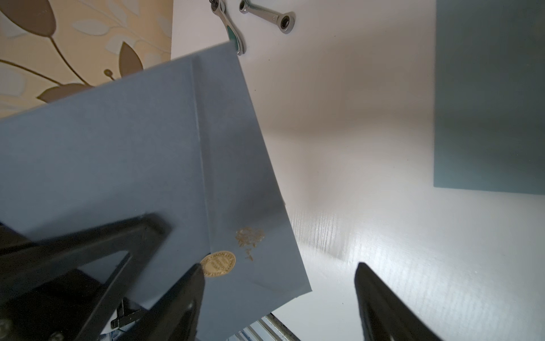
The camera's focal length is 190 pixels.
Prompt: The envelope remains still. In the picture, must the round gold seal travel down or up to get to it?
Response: Up

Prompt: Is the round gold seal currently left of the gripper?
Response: Yes

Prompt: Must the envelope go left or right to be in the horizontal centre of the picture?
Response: Right

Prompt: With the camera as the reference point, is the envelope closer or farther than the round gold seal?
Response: Closer

